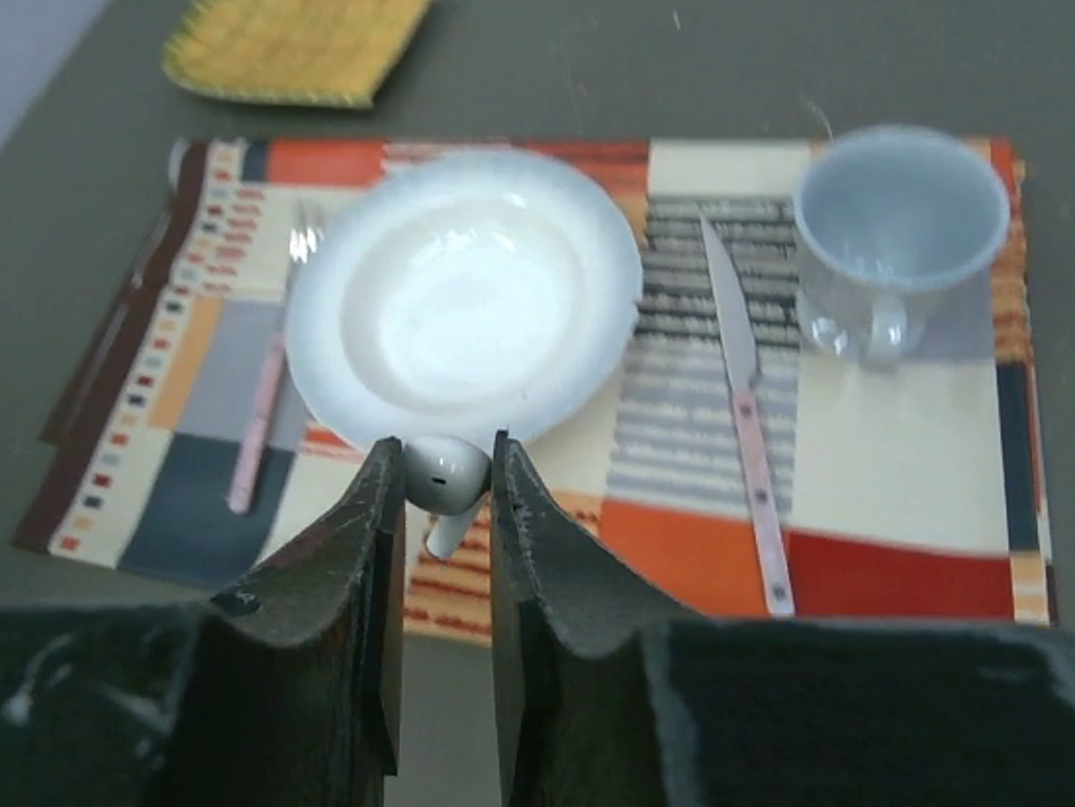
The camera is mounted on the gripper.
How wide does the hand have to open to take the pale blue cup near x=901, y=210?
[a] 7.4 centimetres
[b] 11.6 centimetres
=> b
